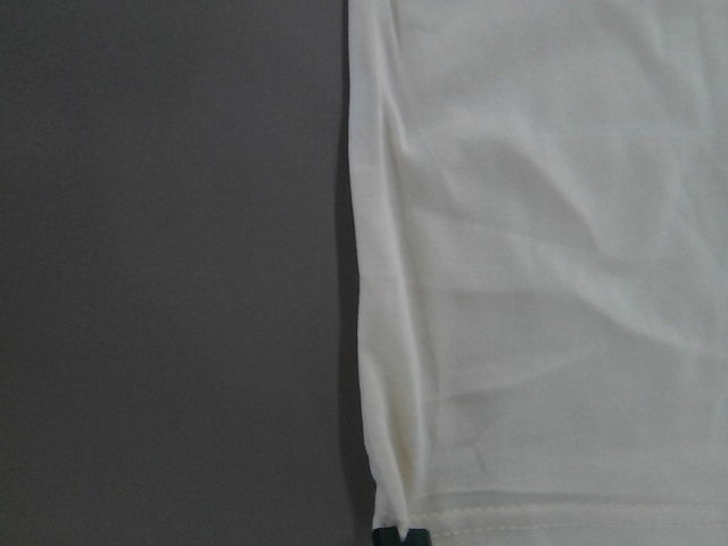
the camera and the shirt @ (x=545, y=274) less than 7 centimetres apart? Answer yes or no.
No

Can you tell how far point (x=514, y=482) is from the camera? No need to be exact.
Approximately 17 centimetres

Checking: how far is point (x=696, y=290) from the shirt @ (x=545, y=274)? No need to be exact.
Approximately 5 centimetres

